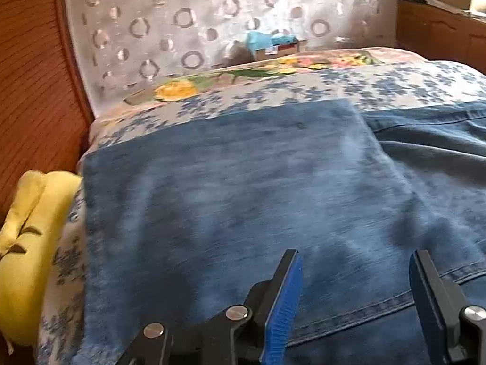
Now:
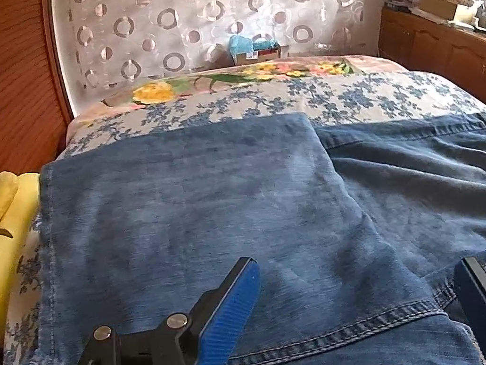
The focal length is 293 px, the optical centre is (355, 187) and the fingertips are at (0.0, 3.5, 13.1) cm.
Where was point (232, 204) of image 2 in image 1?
[292, 182]
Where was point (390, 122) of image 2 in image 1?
[426, 107]
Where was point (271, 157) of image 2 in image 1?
[323, 139]
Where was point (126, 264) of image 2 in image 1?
[187, 243]
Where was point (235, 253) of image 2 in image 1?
[299, 228]
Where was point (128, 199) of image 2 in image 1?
[184, 182]
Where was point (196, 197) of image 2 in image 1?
[255, 177]
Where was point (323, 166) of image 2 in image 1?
[372, 147]
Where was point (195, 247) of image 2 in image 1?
[261, 223]
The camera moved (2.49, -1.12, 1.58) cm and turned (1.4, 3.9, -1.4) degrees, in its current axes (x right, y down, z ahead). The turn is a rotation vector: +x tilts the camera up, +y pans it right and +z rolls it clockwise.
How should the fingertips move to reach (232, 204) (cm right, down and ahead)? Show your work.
Same point in image 1: (292, 182)
Lens distortion: too large to triangulate
Depth by eye ≈ 18.6 cm
Right of the camera ≈ -8.3 cm
Down from the camera ≈ 1.2 cm
Offset = (right, down, depth) − fingertips = (-8.3, 1.2, 18.6) − (0.0, 3.5, 13.1) = (-8.3, -2.3, 5.5) cm
If I closed now, would that point be between the fingertips? no
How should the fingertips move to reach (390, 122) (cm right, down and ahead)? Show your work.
Same point in image 1: (426, 107)
Lens distortion: too large to triangulate
Depth by eye ≈ 33.7 cm
Right of the camera ≈ 4.1 cm
Down from the camera ≈ -7.7 cm
Offset = (right, down, depth) − fingertips = (4.1, -7.7, 33.7) − (0.0, 3.5, 13.1) = (4.1, -11.2, 20.6) cm
If I closed now, would that point be between the fingertips? no
